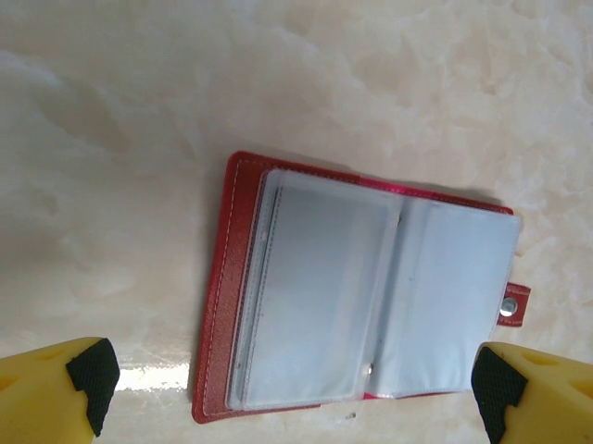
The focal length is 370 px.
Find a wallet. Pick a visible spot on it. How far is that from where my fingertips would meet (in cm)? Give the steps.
Where the fingertips would meet: at (293, 357), depth ~ 9.4 cm
Wallet: at (359, 287), depth ~ 15.7 cm
Forward = object depth - fingertip depth = 15.7 - 9.4 = 6.3 cm
Right of the fingertips ~ 2.9 cm
Down from the fingertips ~ -0.8 cm
Total distance = sqrt(forward**2 + right**2 + down**2) = sqrt(6.3**2 + 2.9**2 + (-0.8)**2) = 7.0 cm
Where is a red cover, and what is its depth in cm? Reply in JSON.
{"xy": [246, 166], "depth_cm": 13.1}
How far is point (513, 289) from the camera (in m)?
0.188
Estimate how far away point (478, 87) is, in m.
0.182
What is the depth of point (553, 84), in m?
0.204
